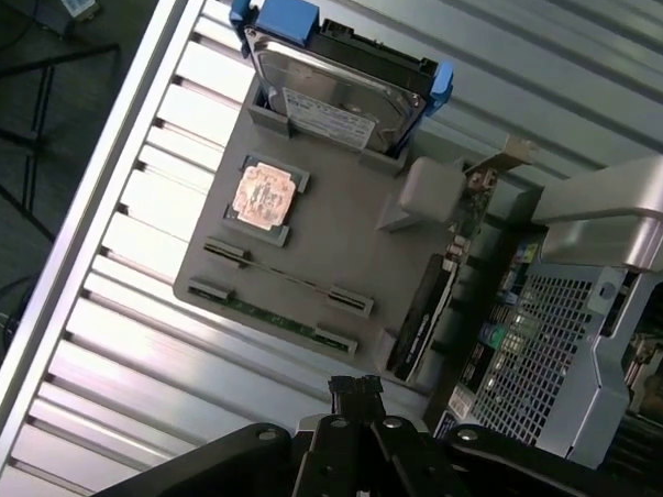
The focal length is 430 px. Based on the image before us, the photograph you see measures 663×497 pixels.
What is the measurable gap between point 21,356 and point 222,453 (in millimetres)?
371

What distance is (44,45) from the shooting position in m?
1.181

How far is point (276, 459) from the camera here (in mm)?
96

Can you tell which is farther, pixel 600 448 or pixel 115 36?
pixel 115 36

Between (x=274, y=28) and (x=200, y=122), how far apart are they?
17.8 centimetres

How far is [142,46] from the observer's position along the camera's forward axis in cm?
36.9

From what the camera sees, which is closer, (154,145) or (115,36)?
(154,145)

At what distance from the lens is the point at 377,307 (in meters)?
0.361

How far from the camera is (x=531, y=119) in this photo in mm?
379

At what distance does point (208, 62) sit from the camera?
1.216ft

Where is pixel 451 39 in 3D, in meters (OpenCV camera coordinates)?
(0.104, -0.182, 0.378)

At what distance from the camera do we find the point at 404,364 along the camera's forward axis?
0.295 metres

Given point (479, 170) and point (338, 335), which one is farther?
point (338, 335)

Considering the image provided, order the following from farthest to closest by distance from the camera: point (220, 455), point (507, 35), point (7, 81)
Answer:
point (7, 81) → point (507, 35) → point (220, 455)

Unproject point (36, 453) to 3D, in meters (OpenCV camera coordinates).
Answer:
(-0.257, 0.179, 0.367)

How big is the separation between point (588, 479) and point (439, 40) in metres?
0.374

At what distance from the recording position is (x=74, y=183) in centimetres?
116.5

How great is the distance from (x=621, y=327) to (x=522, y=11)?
0.294 m

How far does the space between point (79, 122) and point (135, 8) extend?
0.350m

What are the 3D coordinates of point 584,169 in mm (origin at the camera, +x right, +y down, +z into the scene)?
(223, -69, 381)

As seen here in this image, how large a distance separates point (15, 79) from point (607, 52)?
4.498ft

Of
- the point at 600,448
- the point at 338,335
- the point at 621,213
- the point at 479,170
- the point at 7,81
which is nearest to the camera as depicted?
the point at 600,448

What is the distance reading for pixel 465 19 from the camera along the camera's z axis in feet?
1.242
